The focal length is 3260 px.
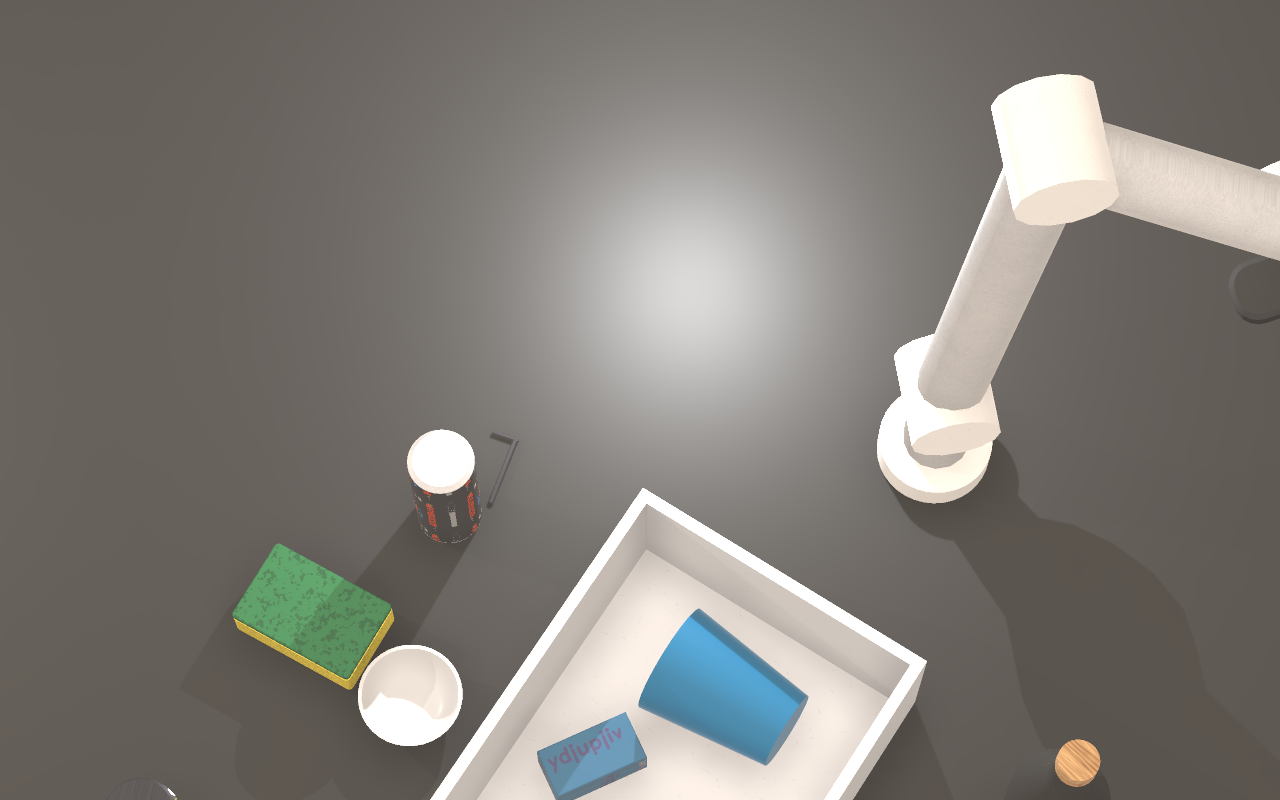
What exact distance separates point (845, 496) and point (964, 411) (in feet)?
0.623

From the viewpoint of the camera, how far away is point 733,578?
2.587m

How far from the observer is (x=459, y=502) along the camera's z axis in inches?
101.42

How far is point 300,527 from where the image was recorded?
8.765 ft

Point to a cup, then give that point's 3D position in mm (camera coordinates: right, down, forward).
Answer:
[722, 691], at (64, 226, 2534)

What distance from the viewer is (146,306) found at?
8.989ft

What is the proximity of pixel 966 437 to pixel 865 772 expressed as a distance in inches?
10.80

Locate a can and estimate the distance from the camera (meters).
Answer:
(445, 486), 2.542 meters

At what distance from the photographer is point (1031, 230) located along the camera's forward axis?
220.7cm

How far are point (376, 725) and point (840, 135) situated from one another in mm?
649

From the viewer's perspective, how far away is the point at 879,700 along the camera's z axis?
261.7 cm

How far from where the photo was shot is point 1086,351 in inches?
107.29

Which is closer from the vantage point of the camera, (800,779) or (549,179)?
(800,779)

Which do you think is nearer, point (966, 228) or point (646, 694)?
point (646, 694)

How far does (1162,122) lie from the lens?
279.9 centimetres

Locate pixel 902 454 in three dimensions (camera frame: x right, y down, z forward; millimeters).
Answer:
(214, 44, 2656)

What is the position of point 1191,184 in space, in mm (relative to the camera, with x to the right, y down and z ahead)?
(364, -142, 2153)

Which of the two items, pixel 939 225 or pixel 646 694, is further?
pixel 939 225

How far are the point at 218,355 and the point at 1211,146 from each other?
0.863 m
